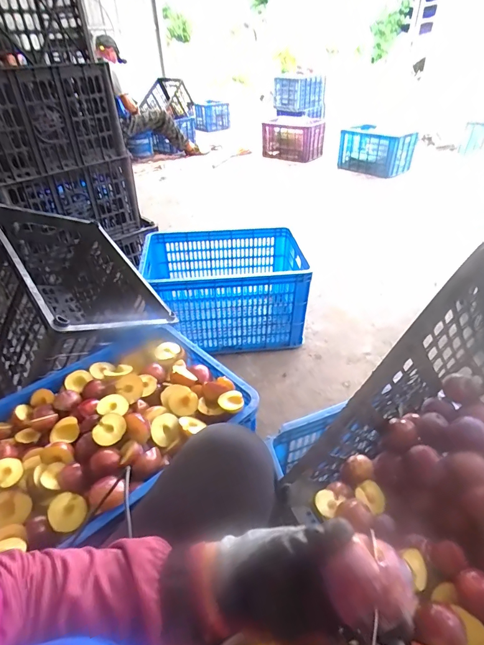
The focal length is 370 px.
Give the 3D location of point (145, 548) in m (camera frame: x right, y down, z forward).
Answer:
(-0.084, 0.198, 0.325)

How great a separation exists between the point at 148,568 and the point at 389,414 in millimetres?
476

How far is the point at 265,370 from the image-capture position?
49.45 inches

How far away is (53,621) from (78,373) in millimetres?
556

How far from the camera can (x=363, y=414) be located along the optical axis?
0.572 m

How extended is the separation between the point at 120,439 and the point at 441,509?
519 millimetres

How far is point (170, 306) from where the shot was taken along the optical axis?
1.159 meters

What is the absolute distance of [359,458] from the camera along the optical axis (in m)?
0.662

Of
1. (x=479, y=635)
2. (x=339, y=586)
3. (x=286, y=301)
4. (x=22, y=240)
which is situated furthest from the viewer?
(x=286, y=301)

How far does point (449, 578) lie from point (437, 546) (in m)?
0.037

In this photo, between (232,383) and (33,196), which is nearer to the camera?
(232,383)

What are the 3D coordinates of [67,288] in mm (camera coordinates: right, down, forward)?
(-613, -119, 1304)

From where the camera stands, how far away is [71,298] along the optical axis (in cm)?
121.5

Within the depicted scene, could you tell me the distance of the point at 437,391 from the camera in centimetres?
69.1

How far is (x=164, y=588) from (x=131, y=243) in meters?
1.304

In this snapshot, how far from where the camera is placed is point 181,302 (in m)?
1.163

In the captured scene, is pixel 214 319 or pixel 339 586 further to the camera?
pixel 214 319

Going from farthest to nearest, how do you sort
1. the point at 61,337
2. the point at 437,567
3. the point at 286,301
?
the point at 286,301
the point at 61,337
the point at 437,567

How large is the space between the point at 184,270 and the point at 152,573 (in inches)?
48.26

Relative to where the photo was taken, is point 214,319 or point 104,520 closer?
point 104,520

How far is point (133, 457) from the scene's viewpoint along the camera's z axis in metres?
0.604

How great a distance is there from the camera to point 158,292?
1122 mm

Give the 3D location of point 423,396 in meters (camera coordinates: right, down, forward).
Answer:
(0.335, 0.136, 0.683)
